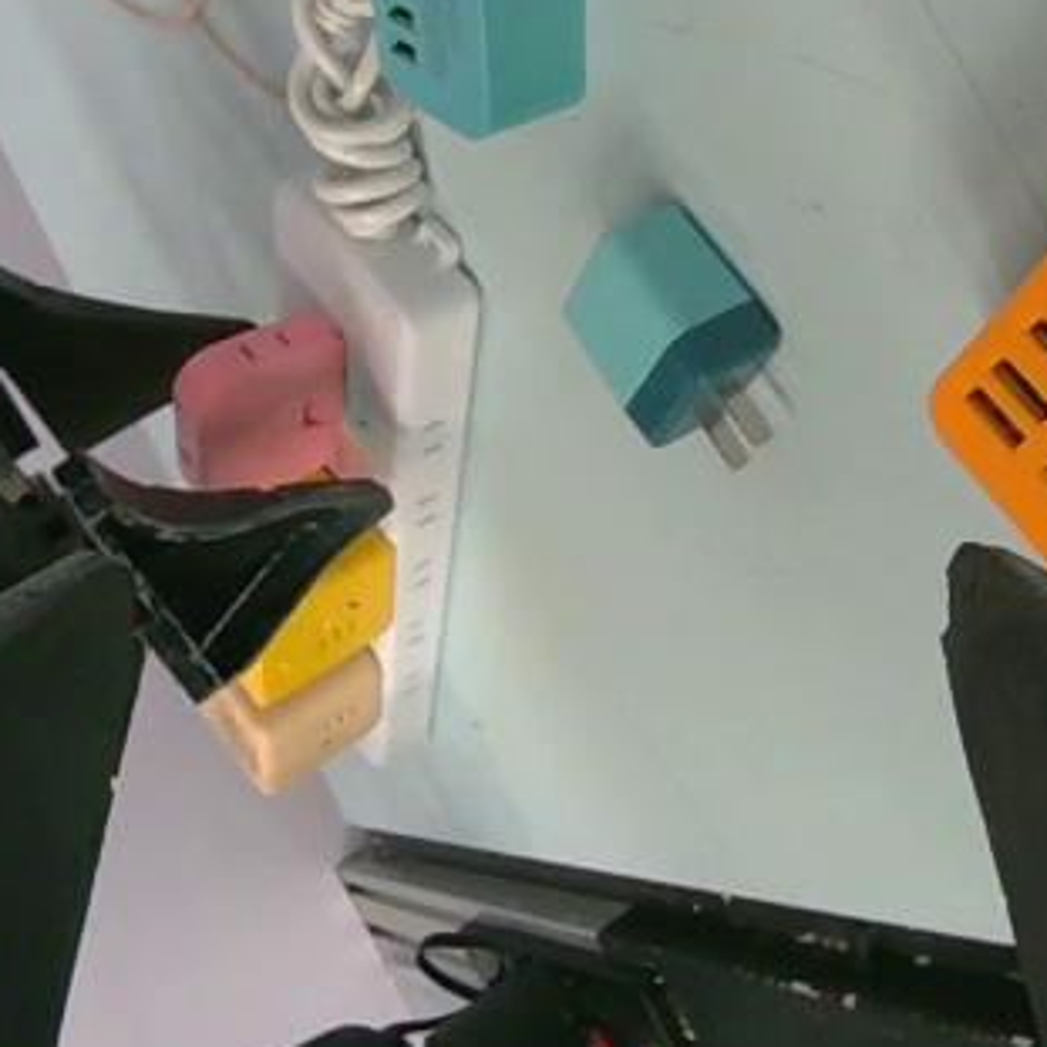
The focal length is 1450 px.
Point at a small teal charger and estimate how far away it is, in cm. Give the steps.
Pixel: (674, 328)
Edges: (603, 243), (758, 442)
Span in the image = √((758 - 603)² + (442 - 243)²) = 252 px
Real span ≈ 6.0 cm
Distance from the camera = focal length × real span / span in the image = 1450 × 6.0 / 252 = 34.5 cm
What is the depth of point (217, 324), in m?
0.499
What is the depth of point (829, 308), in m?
0.327
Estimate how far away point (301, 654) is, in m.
0.527
